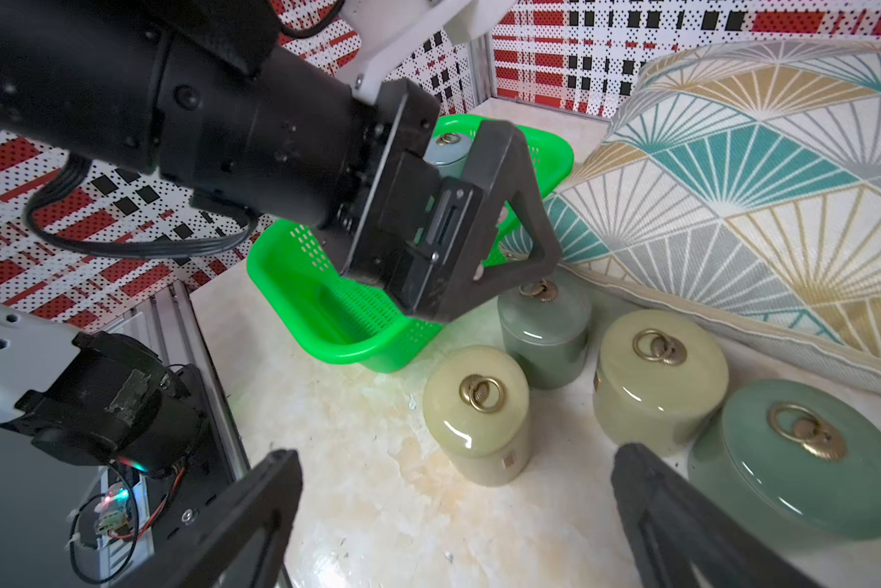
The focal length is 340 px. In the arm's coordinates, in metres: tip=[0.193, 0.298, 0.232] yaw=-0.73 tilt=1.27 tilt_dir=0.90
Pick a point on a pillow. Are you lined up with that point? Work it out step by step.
Pillow: at (747, 204)
Where the gripper would land if lowered straight down: (512, 585)
Gap right in the image ~ 0.197 m
Gap up in the image ~ 0.174 m
Image right, in the arm's axes = (cos(yaw), sin(yaw)) = (cos(-0.73), sin(-0.73)) = (0.745, -0.667)
Image up, in the arm's axes = (-sin(yaw), cos(yaw)) = (0.667, 0.745)
Move = gap right * image right + gap up * image up = 0.197 * (0.745, -0.667) + 0.174 * (0.667, 0.745) = (0.263, -0.002) m
Goal = tip + move = (0.193, 0.298) + (0.263, -0.002) = (0.456, 0.296) m
Length of the move = sqrt(0.263**2 + (-0.002)**2) = 0.263 m
Lined up (within 0.02 m)? 0.263 >= 0.02, so no
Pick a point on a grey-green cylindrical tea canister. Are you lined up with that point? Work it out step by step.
Grey-green cylindrical tea canister: at (794, 463)
Where the gripper would land if lowered straight down: (512, 585)
Gap right in the image ~ 0.165 m
Gap up in the image ~ 0.036 m
Image right, in the arm's axes = (cos(yaw), sin(yaw)) = (cos(-0.73), sin(-0.73)) = (0.745, -0.667)
Image up, in the arm's axes = (-sin(yaw), cos(yaw)) = (0.667, 0.745)
Move = gap right * image right + gap up * image up = 0.165 * (0.745, -0.667) + 0.036 * (0.667, 0.745) = (0.147, -0.083) m
Goal = tip + move = (0.193, 0.298) + (0.147, -0.083) = (0.340, 0.215) m
Length of the move = sqrt(0.147**2 + (-0.083)**2) = 0.169 m
Lined up (within 0.02 m)? 0.169 >= 0.02, so no
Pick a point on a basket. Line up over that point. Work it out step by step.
Basket: at (344, 320)
Where the gripper would land if lowered straight down: (512, 585)
Gap right in the image ~ -0.185 m
Gap up in the image ~ 0.248 m
Image right, in the arm's axes = (cos(yaw), sin(yaw)) = (cos(-0.73), sin(-0.73)) = (0.745, -0.667)
Image up, in the arm's axes = (-sin(yaw), cos(yaw)) = (0.667, 0.745)
Move = gap right * image right + gap up * image up = -0.185 * (0.745, -0.667) + 0.248 * (0.667, 0.745) = (0.028, 0.308) m
Goal = tip + move = (0.193, 0.298) + (0.028, 0.308) = (0.221, 0.606) m
Length of the move = sqrt(0.028**2 + 0.308**2) = 0.309 m
Lined up already (within 0.02 m)? 0.309 >= 0.02, so no
